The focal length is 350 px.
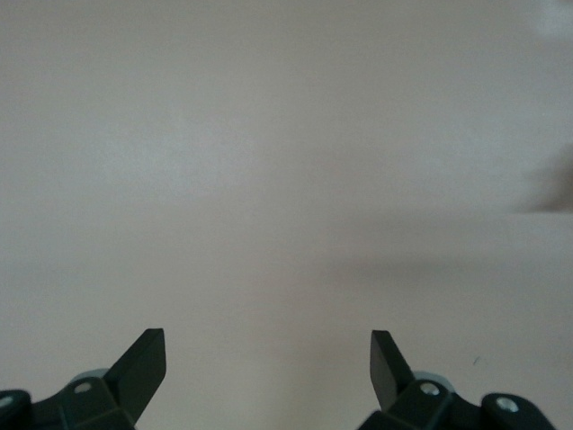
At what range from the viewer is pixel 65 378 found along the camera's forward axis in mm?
642

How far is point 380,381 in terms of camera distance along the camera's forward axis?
5.36 inches

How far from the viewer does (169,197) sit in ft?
2.001

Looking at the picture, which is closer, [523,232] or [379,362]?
[379,362]

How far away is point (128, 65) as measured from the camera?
59.1 cm

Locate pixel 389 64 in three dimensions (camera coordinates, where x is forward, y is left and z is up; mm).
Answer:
(584, -173, 253)

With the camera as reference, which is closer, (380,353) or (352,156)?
(380,353)

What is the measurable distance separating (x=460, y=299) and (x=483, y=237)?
118 mm

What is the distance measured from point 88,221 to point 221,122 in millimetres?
294

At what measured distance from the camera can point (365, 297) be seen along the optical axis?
2.033ft

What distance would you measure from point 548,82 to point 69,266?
890 millimetres

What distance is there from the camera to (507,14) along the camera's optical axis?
57.4cm

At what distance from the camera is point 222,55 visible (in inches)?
23.13

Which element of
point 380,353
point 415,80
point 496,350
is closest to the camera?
point 380,353

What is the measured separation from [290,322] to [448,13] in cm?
59.3

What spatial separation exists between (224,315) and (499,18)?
691 mm

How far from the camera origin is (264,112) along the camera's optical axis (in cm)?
59.4

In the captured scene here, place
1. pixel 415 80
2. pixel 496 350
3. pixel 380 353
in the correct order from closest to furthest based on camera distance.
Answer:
pixel 380 353 < pixel 415 80 < pixel 496 350

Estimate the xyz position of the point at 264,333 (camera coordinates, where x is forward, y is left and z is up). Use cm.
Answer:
(62.9, 4.0, -21.4)

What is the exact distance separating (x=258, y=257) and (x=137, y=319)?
9.85 inches

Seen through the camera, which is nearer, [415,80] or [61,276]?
[415,80]

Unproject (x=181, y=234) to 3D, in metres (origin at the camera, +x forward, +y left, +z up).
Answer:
(0.615, 0.185, -0.034)

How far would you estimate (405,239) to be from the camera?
60.9 cm
